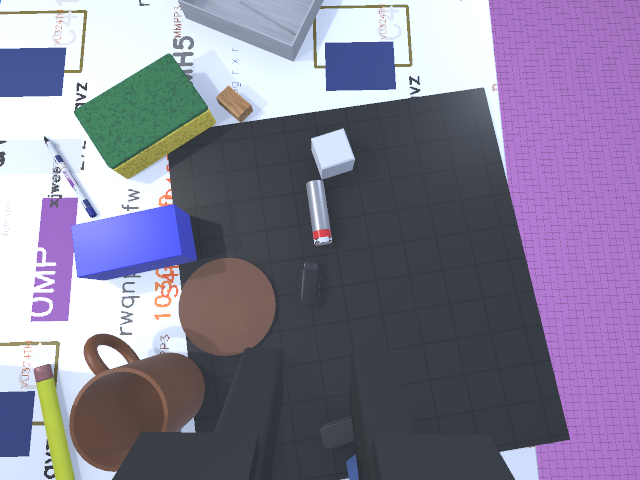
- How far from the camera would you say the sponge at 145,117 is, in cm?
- 39.2cm
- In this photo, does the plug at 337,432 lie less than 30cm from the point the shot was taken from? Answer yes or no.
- No
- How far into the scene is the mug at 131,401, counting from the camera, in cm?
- 37.6cm
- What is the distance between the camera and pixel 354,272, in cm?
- 40.3cm
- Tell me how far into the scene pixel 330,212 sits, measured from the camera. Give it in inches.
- 16.3in
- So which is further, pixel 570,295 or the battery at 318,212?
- Pixel 570,295
